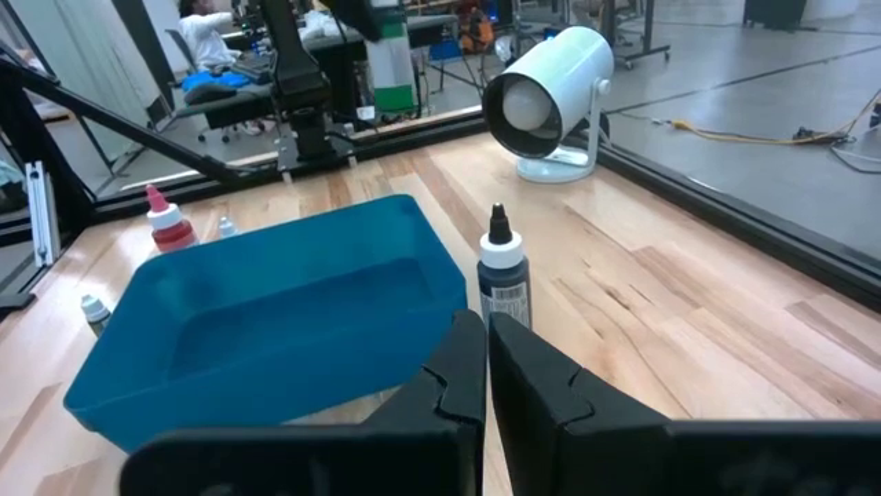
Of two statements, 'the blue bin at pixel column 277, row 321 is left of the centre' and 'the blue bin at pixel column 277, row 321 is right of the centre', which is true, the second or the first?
the first

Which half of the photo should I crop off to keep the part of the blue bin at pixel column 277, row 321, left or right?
right

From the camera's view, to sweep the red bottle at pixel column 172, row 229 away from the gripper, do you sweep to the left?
yes

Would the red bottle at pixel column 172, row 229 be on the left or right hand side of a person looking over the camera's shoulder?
left

